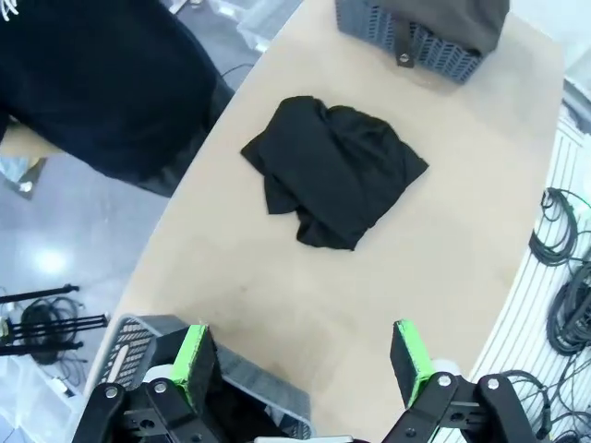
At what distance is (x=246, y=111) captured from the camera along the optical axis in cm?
56.9

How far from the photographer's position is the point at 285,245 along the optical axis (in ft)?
1.74

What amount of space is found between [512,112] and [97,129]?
0.76m

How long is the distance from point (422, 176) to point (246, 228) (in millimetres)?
304

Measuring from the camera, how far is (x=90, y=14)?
33.4cm

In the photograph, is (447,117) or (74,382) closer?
(447,117)

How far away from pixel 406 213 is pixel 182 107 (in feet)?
1.53

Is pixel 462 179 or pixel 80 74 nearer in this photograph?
pixel 80 74

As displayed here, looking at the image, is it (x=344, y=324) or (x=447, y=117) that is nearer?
(x=344, y=324)

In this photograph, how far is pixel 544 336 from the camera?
0.59 metres

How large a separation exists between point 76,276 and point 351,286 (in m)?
1.57

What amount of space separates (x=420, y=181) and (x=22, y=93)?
2.071ft

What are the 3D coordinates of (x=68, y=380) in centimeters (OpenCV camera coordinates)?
(-122.5, 85.5, 137.5)

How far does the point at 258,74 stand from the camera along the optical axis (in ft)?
1.90

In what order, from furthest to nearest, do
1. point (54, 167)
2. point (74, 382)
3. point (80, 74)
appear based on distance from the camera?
1. point (54, 167)
2. point (74, 382)
3. point (80, 74)

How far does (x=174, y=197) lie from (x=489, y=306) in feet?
1.88

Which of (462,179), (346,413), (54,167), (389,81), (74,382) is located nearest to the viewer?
(346,413)

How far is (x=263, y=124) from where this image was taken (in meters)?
0.56

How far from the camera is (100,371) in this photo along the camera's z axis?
15.68 inches

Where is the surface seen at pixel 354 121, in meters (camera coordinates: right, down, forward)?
(0.090, -0.154, 0.486)

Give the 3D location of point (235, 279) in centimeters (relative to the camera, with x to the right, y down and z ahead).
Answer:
(-9.6, 9.0, 52.7)

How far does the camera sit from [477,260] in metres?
0.50

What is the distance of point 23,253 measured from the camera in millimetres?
1541
